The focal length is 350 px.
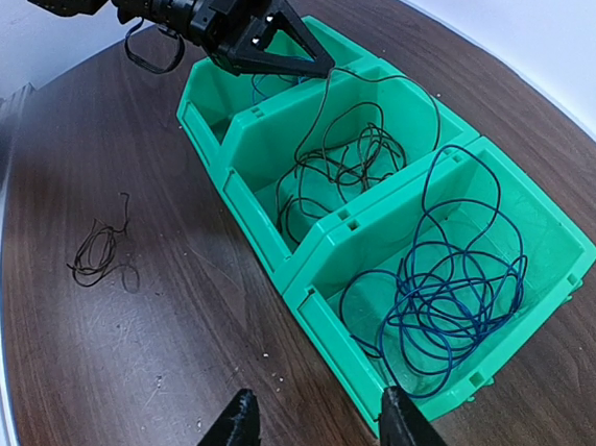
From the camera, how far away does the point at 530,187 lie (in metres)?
0.202

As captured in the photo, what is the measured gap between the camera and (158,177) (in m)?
0.359

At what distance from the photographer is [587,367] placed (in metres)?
0.199

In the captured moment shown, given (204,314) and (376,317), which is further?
(204,314)

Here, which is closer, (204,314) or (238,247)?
(204,314)

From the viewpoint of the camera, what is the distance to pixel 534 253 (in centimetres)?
21.8

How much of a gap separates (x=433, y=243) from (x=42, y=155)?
0.525m

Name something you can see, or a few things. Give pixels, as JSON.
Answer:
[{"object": "dark blue cable", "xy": [445, 302]}, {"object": "black cable", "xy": [340, 162]}]

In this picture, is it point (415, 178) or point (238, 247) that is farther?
point (238, 247)

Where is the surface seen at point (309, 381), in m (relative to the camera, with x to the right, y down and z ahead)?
(0.007, 0.114, 0.237)

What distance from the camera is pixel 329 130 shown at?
313 mm

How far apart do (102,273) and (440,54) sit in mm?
480

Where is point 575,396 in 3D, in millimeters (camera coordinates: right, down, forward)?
(212, 136, 191)

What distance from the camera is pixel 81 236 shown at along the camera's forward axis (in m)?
0.334

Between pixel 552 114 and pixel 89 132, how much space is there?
606 millimetres

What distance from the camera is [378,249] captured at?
245 mm

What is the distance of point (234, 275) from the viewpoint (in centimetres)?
28.8

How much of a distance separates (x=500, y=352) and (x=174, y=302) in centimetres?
24.5
